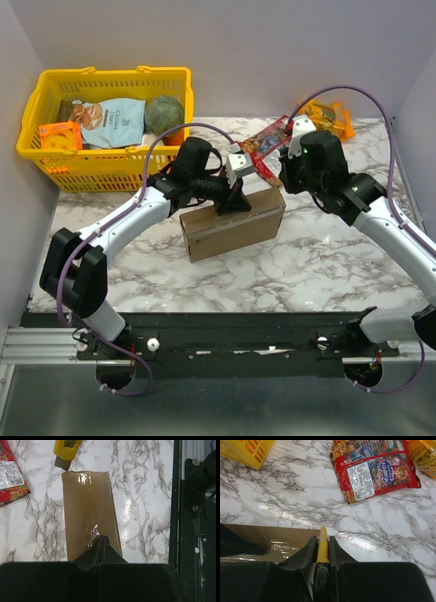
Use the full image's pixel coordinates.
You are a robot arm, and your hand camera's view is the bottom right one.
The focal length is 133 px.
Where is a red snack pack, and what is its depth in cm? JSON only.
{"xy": [375, 470], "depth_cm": 38.2}
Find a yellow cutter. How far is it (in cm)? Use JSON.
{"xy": [323, 541], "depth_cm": 12.7}
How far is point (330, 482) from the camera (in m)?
0.422
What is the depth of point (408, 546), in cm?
40.3
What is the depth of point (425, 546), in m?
0.404
